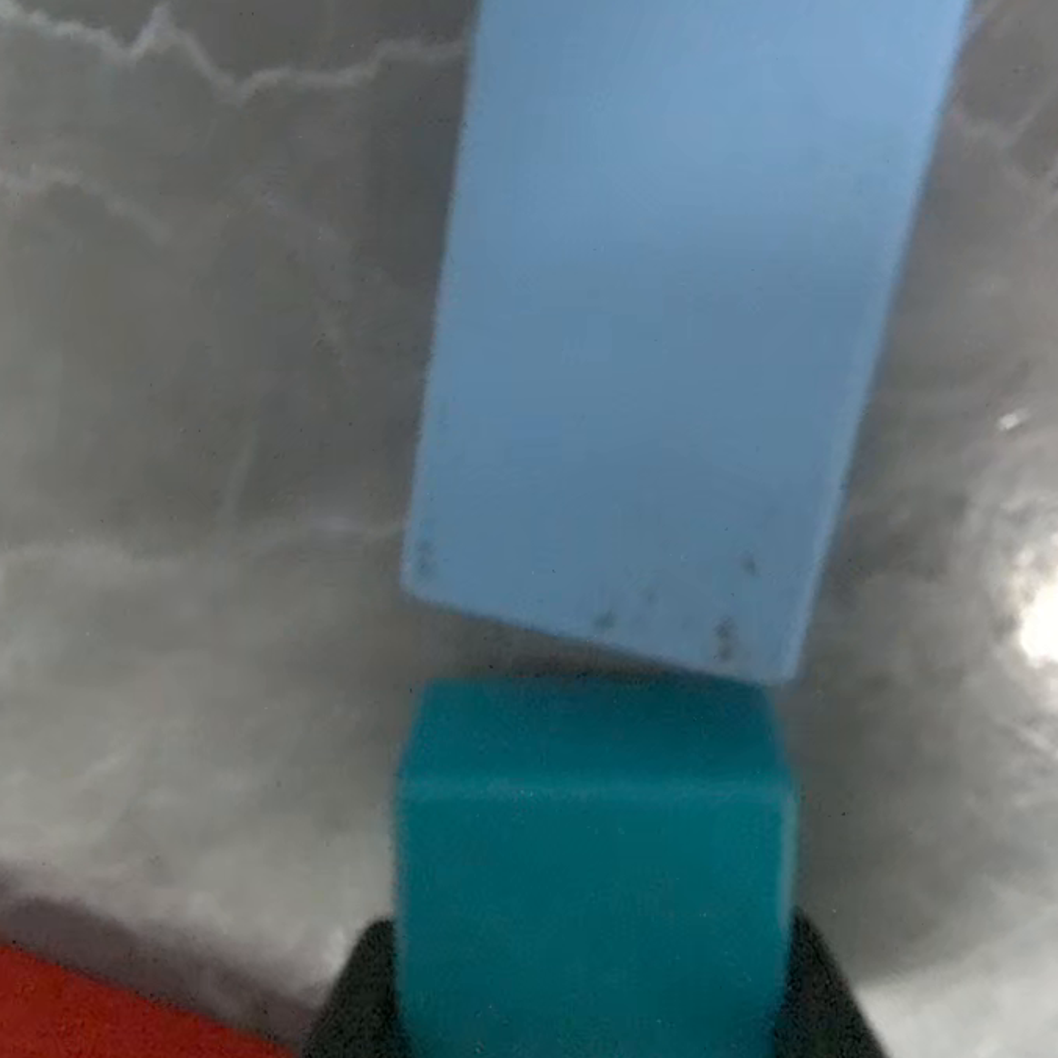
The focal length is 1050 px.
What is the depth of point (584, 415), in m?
0.071
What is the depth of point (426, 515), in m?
0.074
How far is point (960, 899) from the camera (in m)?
0.093
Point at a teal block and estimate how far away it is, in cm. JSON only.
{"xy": [589, 803], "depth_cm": 7.7}
